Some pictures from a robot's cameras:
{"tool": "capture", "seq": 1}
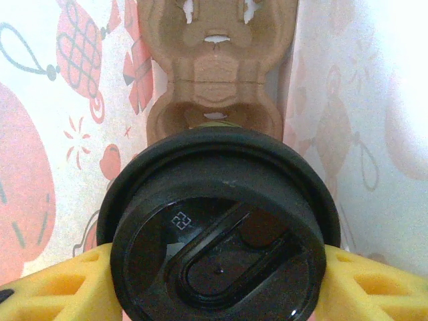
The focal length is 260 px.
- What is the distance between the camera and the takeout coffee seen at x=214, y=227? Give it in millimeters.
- Around 78 millimetres.
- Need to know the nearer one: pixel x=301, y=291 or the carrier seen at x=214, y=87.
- Closer: pixel x=301, y=291
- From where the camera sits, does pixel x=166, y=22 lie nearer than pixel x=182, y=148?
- No
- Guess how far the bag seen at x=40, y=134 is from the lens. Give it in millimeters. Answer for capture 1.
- Roughly 90 millimetres.
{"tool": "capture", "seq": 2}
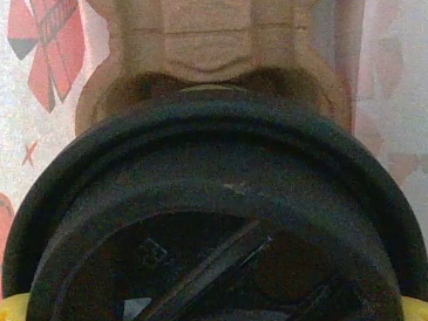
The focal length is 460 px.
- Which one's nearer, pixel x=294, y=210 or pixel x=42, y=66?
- It's pixel x=294, y=210.
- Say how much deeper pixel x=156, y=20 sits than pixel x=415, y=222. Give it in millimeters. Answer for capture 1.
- About 105 millimetres further away.
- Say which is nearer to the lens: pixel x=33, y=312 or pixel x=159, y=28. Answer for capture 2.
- pixel x=33, y=312
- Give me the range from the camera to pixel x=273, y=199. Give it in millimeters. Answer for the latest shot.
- Estimated at 69 millimetres.
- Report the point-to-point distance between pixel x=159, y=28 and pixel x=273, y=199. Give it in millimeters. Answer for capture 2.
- Around 113 millimetres, point to point.
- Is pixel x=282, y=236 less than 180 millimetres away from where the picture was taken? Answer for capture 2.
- Yes
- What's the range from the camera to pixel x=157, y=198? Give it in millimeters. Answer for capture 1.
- 71 millimetres or so.
